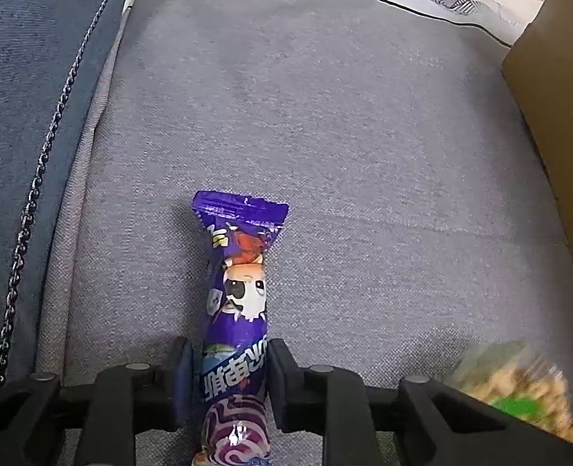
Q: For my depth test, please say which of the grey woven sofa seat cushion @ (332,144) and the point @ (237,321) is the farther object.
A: The grey woven sofa seat cushion is further away.
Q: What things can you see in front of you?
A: A slim purple packet, a blurry green-and-tan item, grey fabric, black gripper parts and a brown object at the edge
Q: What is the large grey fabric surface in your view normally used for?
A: Sitting on
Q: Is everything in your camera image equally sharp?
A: No, the green-and-tan item at the lower right is blurry, while the fabric and the purple packet look clearer.
